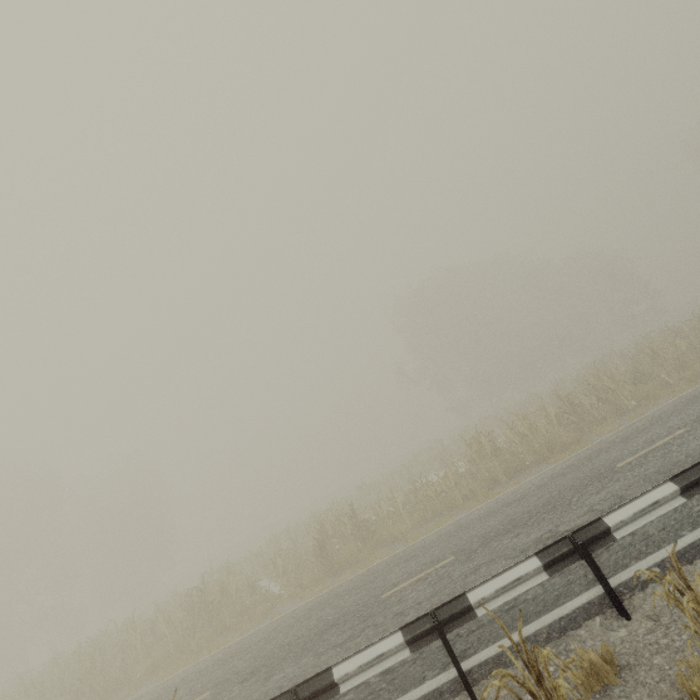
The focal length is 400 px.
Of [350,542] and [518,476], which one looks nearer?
[518,476]

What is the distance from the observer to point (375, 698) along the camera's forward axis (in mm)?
5676

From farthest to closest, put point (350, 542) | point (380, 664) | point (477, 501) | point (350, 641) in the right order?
point (350, 542)
point (477, 501)
point (350, 641)
point (380, 664)

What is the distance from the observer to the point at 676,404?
1185 cm

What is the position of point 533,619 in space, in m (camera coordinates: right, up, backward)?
(2.41, -3.53, -5.60)

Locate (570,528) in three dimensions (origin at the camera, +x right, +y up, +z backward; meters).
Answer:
(3.88, -3.14, -7.45)

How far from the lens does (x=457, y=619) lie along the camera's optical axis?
534cm

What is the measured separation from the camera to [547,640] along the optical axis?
17.1 feet

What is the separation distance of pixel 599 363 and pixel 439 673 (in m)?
24.9

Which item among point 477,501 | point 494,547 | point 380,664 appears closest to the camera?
point 380,664

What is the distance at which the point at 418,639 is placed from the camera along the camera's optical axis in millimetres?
5306

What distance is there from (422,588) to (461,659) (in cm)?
273

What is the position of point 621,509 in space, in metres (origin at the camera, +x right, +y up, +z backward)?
(3.51, -2.06, -5.48)

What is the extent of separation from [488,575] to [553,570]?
2288mm

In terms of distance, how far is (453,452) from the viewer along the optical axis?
29.5 meters

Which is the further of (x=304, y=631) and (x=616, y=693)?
(x=304, y=631)

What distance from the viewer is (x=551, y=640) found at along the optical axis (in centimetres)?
521

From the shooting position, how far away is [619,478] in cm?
849

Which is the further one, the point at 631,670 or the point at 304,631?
the point at 304,631
